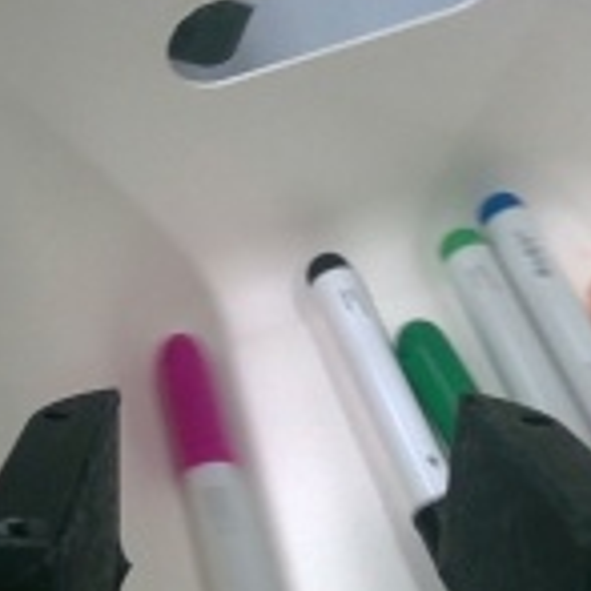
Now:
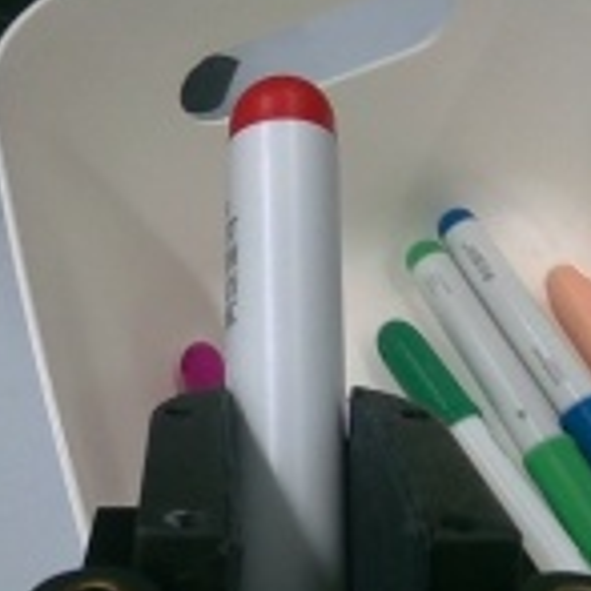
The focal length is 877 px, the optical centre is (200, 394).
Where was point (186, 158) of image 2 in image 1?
[174, 121]
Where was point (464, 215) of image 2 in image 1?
[510, 201]
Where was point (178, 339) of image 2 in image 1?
[158, 328]
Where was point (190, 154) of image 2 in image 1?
[179, 117]
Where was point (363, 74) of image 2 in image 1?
[394, 32]
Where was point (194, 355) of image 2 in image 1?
[177, 347]
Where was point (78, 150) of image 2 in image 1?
[41, 110]
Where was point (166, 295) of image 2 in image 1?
[150, 277]
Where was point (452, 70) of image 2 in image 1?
[503, 33]
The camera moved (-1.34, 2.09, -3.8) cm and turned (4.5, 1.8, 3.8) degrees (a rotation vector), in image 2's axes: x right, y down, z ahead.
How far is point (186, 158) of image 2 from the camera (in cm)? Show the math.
In image 1: (174, 121)
Lens distortion: small
With the camera's turn undone = (174, 121) rotated by (-4.5, -1.8, -3.8) degrees = (132, 198)
Disparity in x = 132 − 186 = -54 px
Pixels from centre = 132 − 200 = -68 px
Depth = (focal length × move right − pixels from centre × move ahead) / disparity = (877 × (-1.34) − (-68) × (-3.8)) / (-54) = (-1175.18 − 258.4) / (-54) = -1433.58 / (-54) = 26.5 cm
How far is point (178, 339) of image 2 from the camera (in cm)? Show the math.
In image 1: (158, 328)
Lens distortion: small
With the camera's turn undone = (158, 328) rotated by (-4.5, -1.8, -3.8) degrees = (128, 401)
Disparity in y = 401 − 339 = 62 px
Pixels from centre = 401 − 394 = 7 px
Depth = (focal length × move down − pixels from centre × move ahead) / disparity = (877 × 2.09 − 7 × (-3.8)) / 62 = (1832.93 − (-26.6)) / 62 = 1859.53 / 62 = 30.0 cm
